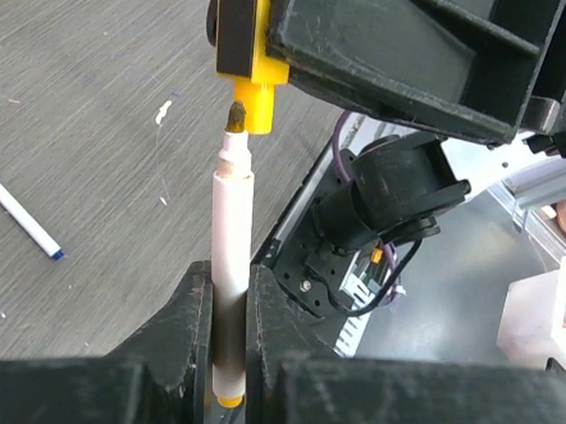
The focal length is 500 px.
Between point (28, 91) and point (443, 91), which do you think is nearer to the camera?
point (443, 91)

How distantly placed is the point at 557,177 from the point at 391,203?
0.461 meters

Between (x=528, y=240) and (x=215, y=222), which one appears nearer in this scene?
(x=215, y=222)

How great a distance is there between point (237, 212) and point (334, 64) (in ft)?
0.122

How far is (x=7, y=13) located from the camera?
406mm

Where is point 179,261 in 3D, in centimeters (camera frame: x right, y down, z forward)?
(-8.7, 4.2, 41.8)

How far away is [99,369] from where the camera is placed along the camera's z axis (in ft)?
0.132

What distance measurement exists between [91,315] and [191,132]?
199 mm

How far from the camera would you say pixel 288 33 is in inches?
3.77

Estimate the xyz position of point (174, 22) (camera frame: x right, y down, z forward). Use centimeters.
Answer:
(-11.3, -19.7, 51.4)

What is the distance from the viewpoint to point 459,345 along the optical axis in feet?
1.904

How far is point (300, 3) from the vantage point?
0.313ft

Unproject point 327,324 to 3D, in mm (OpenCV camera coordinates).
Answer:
(41, 107, 480)

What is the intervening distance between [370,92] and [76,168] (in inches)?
13.04

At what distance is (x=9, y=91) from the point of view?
0.383m

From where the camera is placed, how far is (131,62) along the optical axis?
463 millimetres

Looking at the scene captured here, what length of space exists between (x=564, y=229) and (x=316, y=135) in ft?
1.549

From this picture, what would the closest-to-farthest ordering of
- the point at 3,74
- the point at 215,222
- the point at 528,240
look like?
the point at 215,222
the point at 3,74
the point at 528,240

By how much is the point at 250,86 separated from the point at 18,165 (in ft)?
1.075

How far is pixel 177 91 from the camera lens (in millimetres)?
483

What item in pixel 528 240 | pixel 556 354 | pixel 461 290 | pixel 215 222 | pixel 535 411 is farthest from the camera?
pixel 528 240

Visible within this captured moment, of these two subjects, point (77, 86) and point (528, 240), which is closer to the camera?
point (77, 86)

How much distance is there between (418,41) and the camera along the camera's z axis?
124mm
